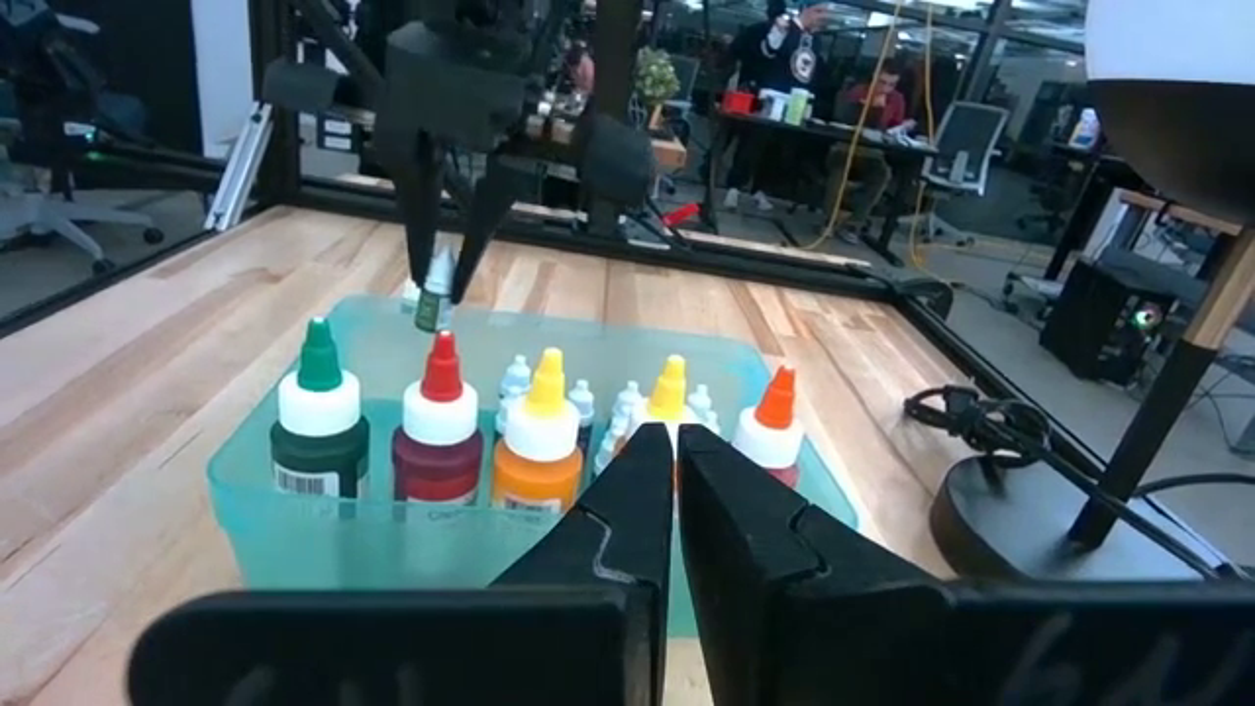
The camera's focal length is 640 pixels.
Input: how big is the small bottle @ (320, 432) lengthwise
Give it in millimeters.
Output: Somewhere around 61 mm.
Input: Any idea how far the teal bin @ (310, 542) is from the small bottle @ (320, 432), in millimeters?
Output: Just about 39 mm.
